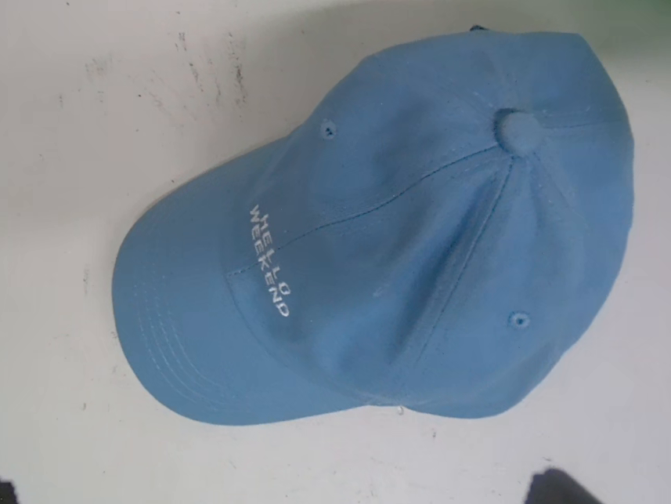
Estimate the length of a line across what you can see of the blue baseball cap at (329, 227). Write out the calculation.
Physical size ≈ 25.1 cm
Edges: (128, 234), (630, 218)
Size in the image = sqrt((630 - 128)^2 + (234 - 218)^2) = 502 px
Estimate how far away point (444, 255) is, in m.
0.198
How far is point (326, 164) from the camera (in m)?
0.221
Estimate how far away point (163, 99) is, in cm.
35.3
